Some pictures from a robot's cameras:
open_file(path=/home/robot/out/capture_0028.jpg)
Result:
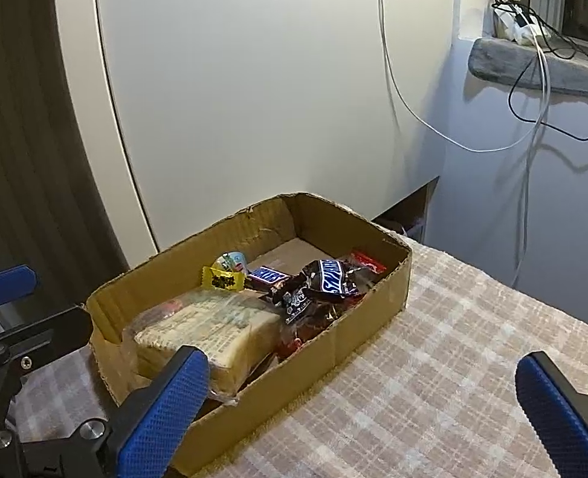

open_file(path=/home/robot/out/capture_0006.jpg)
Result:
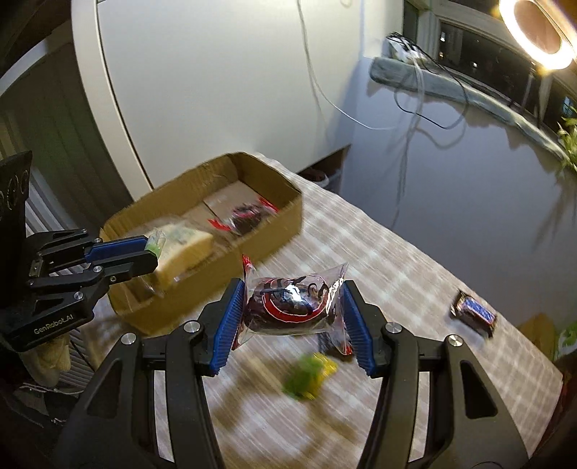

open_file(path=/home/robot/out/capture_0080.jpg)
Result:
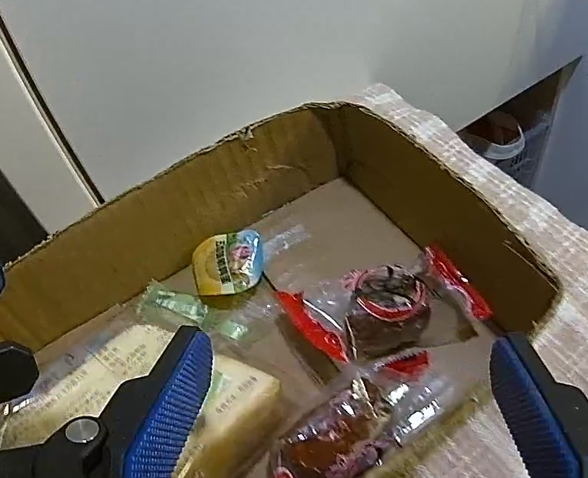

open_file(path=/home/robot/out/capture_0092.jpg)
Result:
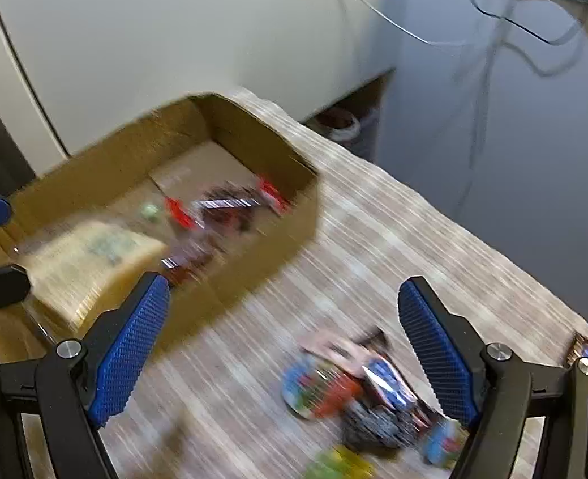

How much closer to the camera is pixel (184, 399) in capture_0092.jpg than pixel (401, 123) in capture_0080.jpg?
10.9 centimetres
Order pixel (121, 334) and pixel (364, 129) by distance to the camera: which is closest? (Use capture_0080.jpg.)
pixel (121, 334)
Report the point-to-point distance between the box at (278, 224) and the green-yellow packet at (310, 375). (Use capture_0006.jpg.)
about 16.8 centimetres
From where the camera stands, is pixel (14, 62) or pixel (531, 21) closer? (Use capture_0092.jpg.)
pixel (14, 62)
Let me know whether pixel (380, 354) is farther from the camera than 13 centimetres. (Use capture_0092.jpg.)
yes
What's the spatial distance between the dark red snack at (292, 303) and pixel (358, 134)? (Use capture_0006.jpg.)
about 73.4 centimetres
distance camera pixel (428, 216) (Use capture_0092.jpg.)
about 29.1 centimetres
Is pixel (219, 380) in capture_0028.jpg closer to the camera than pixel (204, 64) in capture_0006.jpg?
yes
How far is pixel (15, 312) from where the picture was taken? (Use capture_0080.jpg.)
about 23.4 centimetres
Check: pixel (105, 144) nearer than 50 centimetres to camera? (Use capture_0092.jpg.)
yes
